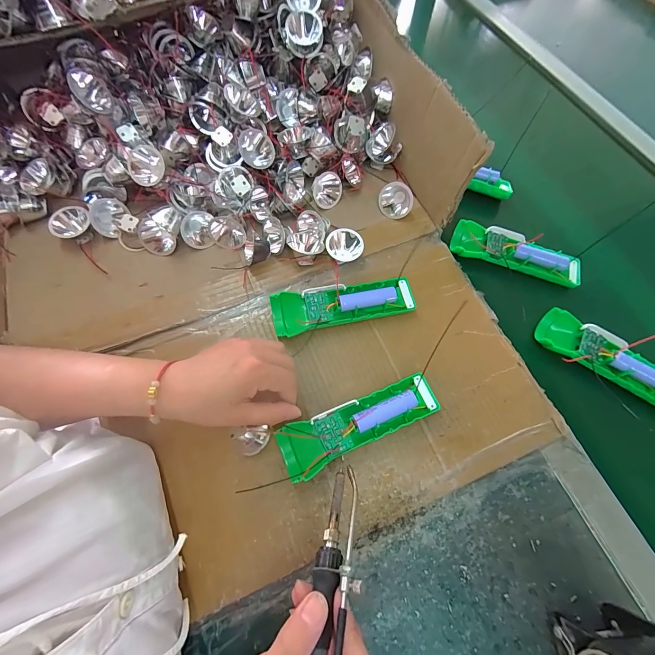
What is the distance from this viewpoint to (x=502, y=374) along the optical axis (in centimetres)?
35.0

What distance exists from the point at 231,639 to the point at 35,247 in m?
0.445

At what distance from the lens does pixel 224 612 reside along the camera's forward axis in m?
0.273

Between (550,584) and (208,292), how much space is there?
0.432 meters

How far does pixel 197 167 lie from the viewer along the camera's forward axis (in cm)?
39.7

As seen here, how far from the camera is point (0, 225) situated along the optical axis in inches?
14.16

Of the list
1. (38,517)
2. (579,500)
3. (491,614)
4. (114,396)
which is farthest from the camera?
(579,500)

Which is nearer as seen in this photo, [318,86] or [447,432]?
[447,432]

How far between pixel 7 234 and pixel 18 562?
36.2 cm

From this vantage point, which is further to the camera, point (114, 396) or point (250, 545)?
point (250, 545)

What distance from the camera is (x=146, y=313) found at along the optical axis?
351 millimetres

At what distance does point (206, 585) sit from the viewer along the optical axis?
10.81 inches

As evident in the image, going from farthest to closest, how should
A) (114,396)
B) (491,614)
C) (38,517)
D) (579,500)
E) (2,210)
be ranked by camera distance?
(2,210) → (579,500) → (491,614) → (114,396) → (38,517)

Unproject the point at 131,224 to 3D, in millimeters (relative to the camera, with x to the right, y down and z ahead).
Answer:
(-221, -116, 365)

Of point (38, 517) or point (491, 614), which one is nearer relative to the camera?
point (38, 517)

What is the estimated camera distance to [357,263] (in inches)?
15.78

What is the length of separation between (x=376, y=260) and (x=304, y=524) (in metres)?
0.297

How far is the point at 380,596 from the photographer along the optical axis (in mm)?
282

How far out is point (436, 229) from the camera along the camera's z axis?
410mm

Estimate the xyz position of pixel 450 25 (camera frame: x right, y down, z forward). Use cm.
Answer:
(38.6, -95.2, 101.9)

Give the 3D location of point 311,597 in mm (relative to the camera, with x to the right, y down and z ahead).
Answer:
(-10, 174, 208)

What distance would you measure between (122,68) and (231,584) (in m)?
0.548

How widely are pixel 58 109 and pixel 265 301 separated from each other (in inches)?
12.06
